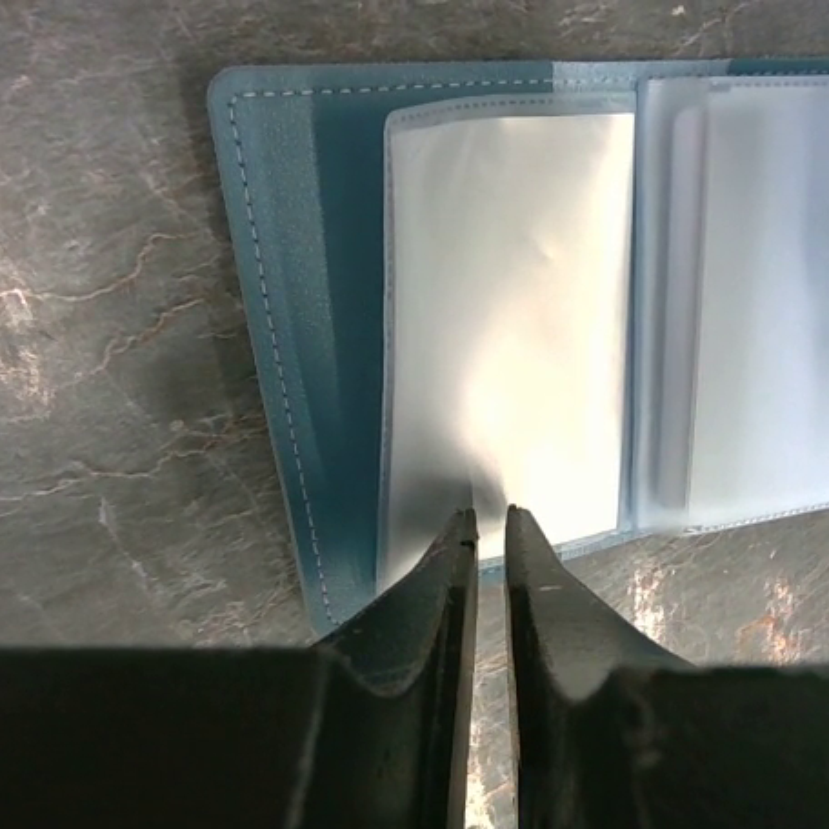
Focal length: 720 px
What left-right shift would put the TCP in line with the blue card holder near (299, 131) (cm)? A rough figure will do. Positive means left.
+3

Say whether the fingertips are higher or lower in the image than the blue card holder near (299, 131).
lower

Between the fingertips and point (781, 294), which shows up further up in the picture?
point (781, 294)

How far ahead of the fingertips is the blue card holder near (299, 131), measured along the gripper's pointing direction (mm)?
32

